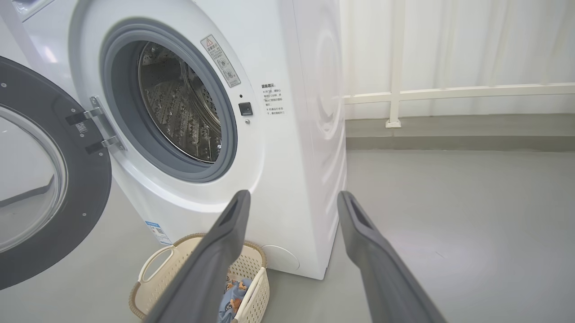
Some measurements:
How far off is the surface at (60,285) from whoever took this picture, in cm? 74.0 cm.
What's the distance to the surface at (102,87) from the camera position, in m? 0.481 m.
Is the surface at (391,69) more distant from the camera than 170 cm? Nope.
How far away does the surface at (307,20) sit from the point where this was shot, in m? 0.345 m.
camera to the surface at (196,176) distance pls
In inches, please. 20.9 in.
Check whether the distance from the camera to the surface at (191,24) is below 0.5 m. Yep.
